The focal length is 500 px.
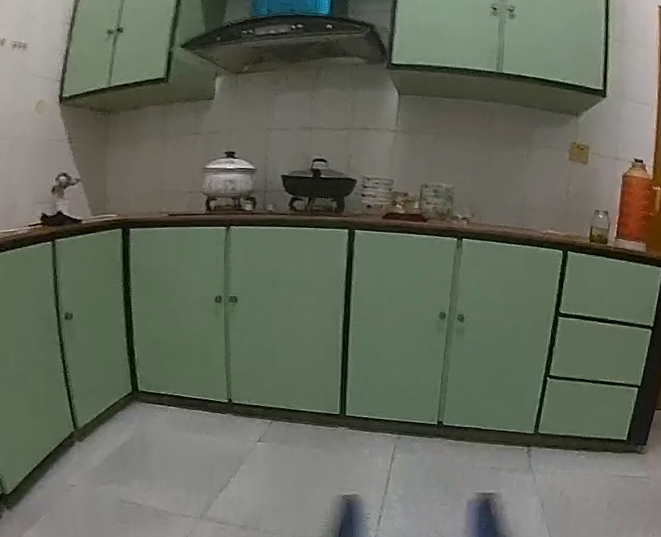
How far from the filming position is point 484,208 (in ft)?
6.93

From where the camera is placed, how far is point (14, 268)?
1.32 m

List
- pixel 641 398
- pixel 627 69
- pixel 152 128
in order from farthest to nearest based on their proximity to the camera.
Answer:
pixel 152 128 > pixel 627 69 > pixel 641 398

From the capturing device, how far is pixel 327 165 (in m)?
1.97

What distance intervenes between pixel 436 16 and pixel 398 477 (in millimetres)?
1617

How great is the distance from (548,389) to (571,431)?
0.662ft

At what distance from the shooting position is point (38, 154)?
200.2 cm

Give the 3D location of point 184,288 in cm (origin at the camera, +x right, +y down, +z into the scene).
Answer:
(-57.1, 5.8, 190.7)

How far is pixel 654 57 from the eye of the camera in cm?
182.8

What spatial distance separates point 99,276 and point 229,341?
0.58 m

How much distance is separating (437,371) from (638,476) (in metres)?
0.84

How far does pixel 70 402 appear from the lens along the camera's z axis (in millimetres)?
1593

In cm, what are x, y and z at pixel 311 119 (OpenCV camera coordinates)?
(-10.3, -69.1, 224.3)

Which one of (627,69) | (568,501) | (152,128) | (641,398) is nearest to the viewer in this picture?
(568,501)

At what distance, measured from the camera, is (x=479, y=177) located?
2.10 metres

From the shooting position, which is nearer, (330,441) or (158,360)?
(330,441)

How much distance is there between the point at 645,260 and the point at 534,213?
645 mm

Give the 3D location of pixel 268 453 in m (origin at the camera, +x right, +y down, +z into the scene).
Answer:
(-0.225, 0.619, 1.619)

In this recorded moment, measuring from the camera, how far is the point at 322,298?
178.0 centimetres

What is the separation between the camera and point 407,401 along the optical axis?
1.76 m

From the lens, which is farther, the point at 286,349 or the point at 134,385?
the point at 134,385

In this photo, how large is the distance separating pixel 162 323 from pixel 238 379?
0.39 metres

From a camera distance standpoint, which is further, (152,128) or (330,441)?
(152,128)
